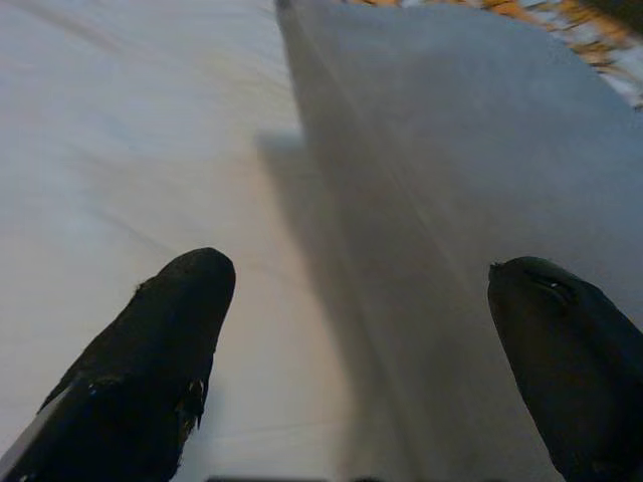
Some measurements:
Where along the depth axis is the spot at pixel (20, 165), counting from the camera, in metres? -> approximately 0.273 m
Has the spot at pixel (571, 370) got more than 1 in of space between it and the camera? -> yes
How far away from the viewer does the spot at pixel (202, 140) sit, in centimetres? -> approximately 33.0 cm
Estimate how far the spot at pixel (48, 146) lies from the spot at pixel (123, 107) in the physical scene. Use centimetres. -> approximately 6.9 cm
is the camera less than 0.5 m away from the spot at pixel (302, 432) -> yes
